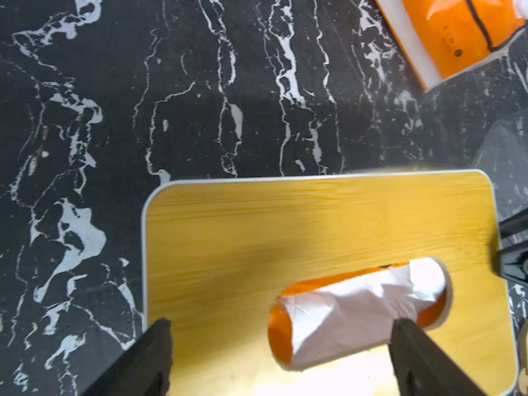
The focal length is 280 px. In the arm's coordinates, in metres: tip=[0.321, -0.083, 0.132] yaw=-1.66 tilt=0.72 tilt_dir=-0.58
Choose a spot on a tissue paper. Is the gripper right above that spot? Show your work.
Tissue paper: pixel (332, 316)
Spot straight below the gripper: (261, 310)
Error right in the picture ≈ 0.039 m
Error up in the picture ≈ -0.008 m
Picture right, in the arm's axes = (cos(yaw), sin(yaw)) = (cos(-1.66), sin(-1.66)) = (-0.089, -0.996)
Picture up, in the arm's axes = (-sin(yaw), cos(yaw)) = (0.996, -0.089)
Move = error right × picture right + error up × picture up = 0.039 × (-0.089, -0.996) + (-0.008) × (0.996, -0.089) = (-0.011, -0.038) m
Goal = tip + move = (0.321, -0.083) + (-0.011, -0.038) = (0.310, -0.121) m
Length of the move = √((-0.011)² + (-0.038)²) = 0.040 m
Lined up (within 0.02 m)? 0.040 ≥ 0.02, so no
